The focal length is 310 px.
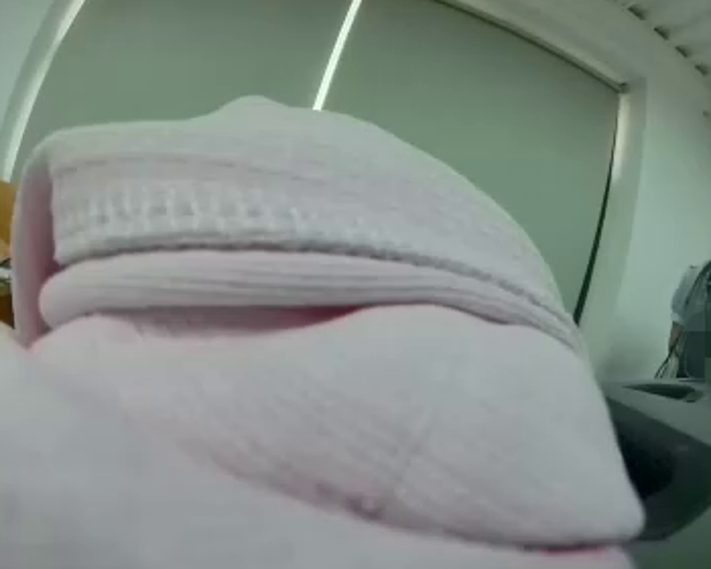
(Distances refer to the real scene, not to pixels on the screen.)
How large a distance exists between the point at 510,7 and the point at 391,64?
78.0 cm

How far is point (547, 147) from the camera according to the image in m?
1.413

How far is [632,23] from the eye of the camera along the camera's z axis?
1008mm

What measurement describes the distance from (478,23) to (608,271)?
1.671 m

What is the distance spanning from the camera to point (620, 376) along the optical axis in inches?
56.76

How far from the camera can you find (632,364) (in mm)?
1431

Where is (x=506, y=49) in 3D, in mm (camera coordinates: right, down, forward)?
(818, -1340, 1302)

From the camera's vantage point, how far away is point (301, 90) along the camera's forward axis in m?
1.335

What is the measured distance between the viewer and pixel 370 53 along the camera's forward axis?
1.300 meters

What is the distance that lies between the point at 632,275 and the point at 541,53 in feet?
4.778

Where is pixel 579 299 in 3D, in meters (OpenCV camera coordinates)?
(1.382, 0.125, 1.595)

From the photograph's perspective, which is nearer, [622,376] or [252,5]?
[252,5]

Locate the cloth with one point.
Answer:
[271,448]

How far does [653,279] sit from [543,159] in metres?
1.030

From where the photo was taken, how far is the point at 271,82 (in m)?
1.323

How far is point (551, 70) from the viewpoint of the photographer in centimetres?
132.2

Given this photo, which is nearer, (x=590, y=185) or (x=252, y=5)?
(x=252, y=5)
